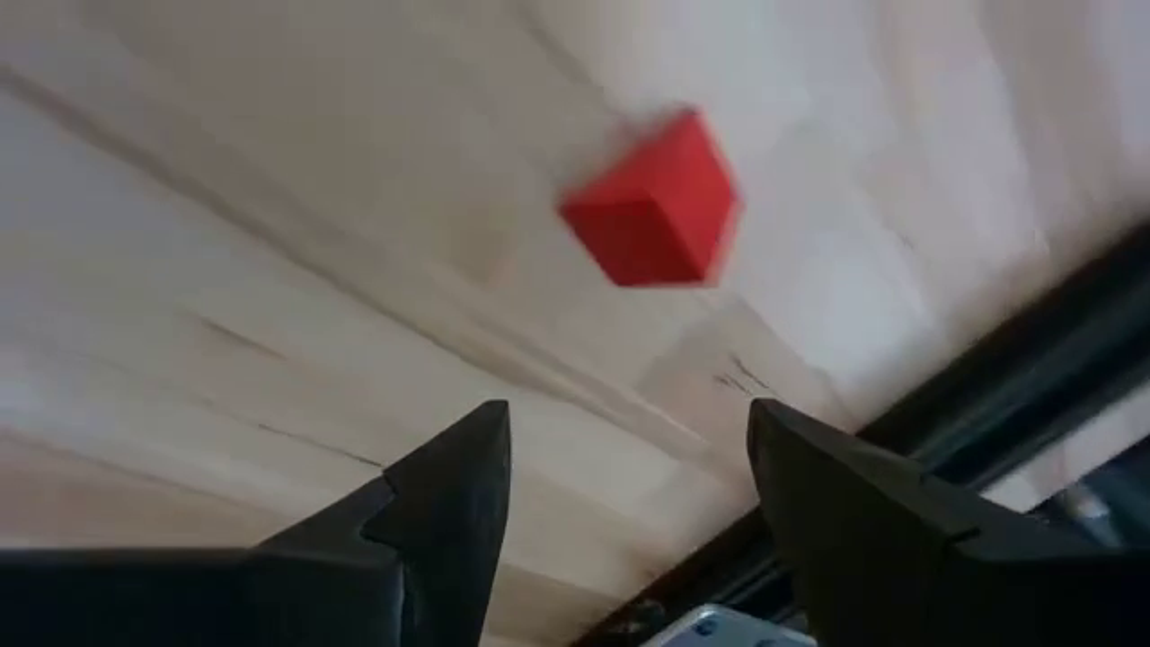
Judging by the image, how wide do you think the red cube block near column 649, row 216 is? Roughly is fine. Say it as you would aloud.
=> Four centimetres.
